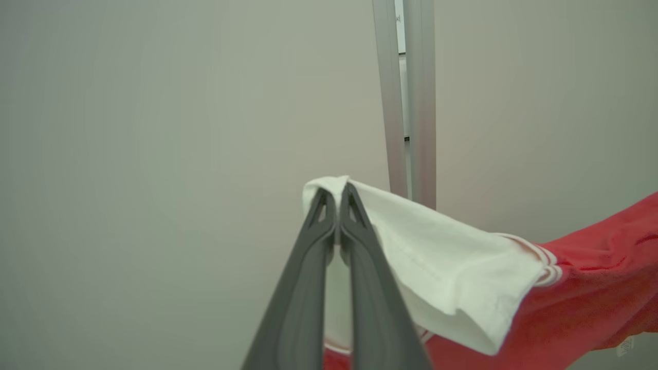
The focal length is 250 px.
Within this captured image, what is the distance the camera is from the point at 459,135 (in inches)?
15.31

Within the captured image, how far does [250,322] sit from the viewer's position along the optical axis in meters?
0.46

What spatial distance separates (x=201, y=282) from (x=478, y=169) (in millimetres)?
502

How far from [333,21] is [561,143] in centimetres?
42.1

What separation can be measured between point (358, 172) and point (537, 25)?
0.33 metres

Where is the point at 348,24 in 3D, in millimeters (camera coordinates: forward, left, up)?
(324, -25, 198)

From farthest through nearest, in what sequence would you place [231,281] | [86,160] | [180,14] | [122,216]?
[231,281] → [122,216] → [86,160] → [180,14]

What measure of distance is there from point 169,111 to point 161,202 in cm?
13.7

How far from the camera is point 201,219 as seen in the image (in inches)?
15.27

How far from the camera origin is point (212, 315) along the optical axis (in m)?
0.45

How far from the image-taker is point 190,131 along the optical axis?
34.5 centimetres

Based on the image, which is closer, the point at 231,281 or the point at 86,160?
the point at 86,160

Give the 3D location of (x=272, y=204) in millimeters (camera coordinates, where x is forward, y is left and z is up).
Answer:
(393, 87, -44)

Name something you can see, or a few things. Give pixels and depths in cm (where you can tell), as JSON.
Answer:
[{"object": "aluminium post", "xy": [422, 104], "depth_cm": 36.8}, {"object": "garment", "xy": [452, 267]}]

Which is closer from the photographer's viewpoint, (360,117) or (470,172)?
(360,117)

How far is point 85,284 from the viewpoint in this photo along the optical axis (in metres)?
0.40

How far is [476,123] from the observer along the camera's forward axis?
1.263 feet

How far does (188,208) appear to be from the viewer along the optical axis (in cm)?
38.0
